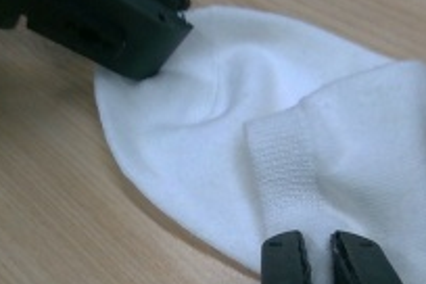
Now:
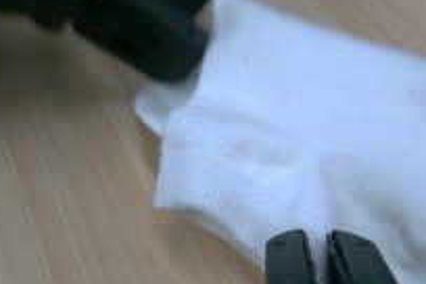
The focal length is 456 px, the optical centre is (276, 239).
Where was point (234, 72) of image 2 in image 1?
out of view
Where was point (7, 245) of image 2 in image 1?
out of view
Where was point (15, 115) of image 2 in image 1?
out of view
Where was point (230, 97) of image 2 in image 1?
out of view
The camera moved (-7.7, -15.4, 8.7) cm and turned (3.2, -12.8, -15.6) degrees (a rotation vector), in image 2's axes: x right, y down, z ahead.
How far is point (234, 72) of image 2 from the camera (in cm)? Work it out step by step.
Same point in image 1: out of view, so can't triangulate
Estimated depth ≈ 11.7 cm
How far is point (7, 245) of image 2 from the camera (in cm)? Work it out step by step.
Same point in image 1: out of view, so can't triangulate
Estimated depth ≈ 14.0 cm
